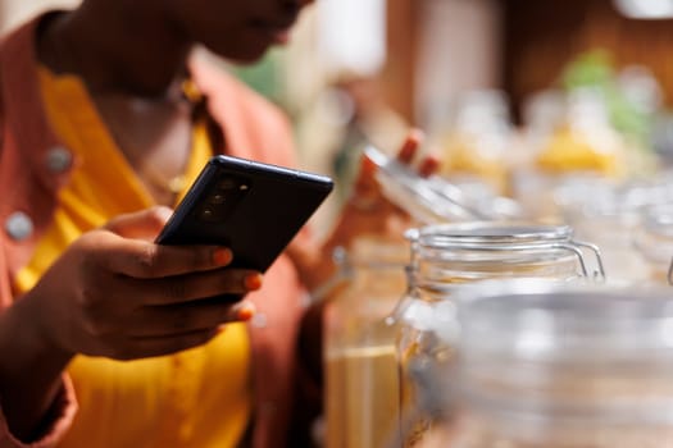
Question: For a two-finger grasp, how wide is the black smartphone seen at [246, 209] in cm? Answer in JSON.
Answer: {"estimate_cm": 6.5}

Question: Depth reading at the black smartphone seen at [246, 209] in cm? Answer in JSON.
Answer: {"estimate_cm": 76.4}

